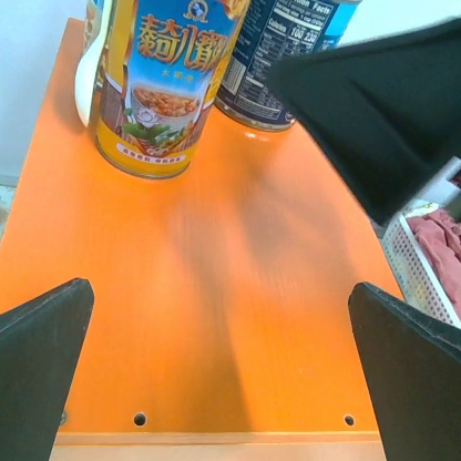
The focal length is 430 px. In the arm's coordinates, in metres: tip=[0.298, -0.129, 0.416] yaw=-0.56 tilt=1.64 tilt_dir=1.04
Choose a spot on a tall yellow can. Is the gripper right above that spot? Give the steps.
Tall yellow can: at (177, 14)
Going straight down, the gripper lands at: (168, 370)
Gap right in the picture ~ -0.035 m, ignoring height (the point only appears right of the landing spot because of the viewpoint)
Gap up in the picture ~ 0.118 m
Picture right, in the arm's axes = (cos(yaw), sin(yaw)) = (cos(-0.56), sin(-0.56)) = (0.847, -0.531)
Picture up, in the arm's axes = (-sin(yaw), cos(yaw)) = (0.531, 0.847)
Move = gap right * picture right + gap up * picture up = -0.035 * (0.847, -0.531) + 0.118 * (0.531, 0.847) = (0.033, 0.119) m
Target = tip + move = (0.298, -0.129) + (0.033, 0.119) = (0.331, -0.010) m
Length of the move = sqrt(0.033**2 + 0.119**2) = 0.123 m
Lined up (within 0.02 m)? 0.123 >= 0.02, so no
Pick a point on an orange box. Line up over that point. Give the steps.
Orange box: at (225, 266)
Going straight down, the gripper lands at: (168, 370)
Gap right in the picture ~ 0.025 m
Gap up in the picture ~ 0.067 m
Picture right, in the arm's axes = (cos(yaw), sin(yaw)) = (cos(-0.56), sin(-0.56)) = (0.847, -0.531)
Picture up, in the arm's axes = (-sin(yaw), cos(yaw)) = (0.531, 0.847)
Move = gap right * picture right + gap up * picture up = 0.025 * (0.847, -0.531) + 0.067 * (0.531, 0.847) = (0.057, 0.043) m
Target = tip + move = (0.298, -0.129) + (0.057, 0.043) = (0.355, -0.086) m
Length of the move = sqrt(0.057**2 + 0.043**2) = 0.071 m
Lined up to begin with (within 0.02 m)? 0.071 >= 0.02, so no
